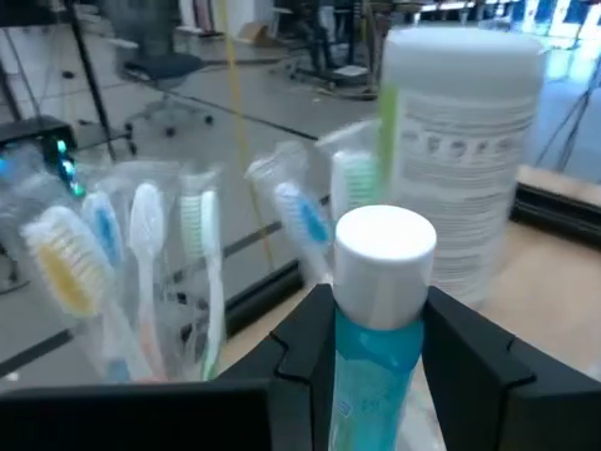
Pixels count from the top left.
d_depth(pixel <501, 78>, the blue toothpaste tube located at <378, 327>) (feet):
0.4
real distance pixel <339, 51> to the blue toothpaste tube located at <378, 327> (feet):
16.1
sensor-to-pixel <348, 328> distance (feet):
0.3
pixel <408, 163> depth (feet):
0.9
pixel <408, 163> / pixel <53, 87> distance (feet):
10.5
